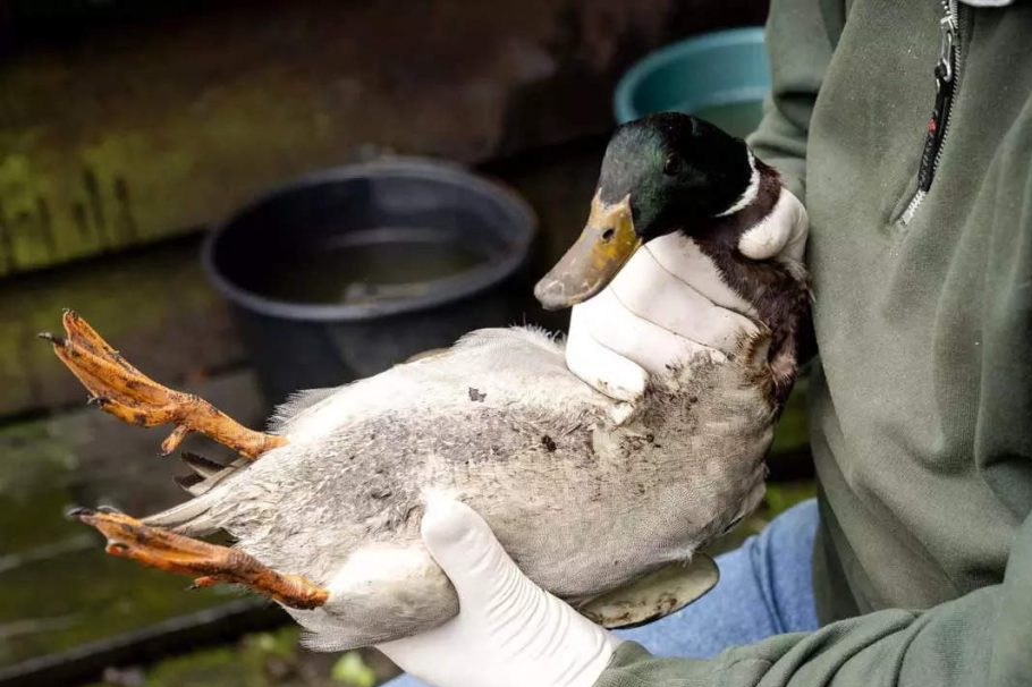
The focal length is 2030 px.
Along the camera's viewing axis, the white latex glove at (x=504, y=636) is 1167 millimeters out.
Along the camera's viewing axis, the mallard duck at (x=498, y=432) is 1144 millimeters out.
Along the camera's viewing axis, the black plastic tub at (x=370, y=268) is 2180 millimeters out.
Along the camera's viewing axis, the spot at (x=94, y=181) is 2140 millimeters out.
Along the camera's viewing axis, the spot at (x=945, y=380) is 1046 millimeters out.
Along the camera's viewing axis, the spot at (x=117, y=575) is 2057 millimeters out.
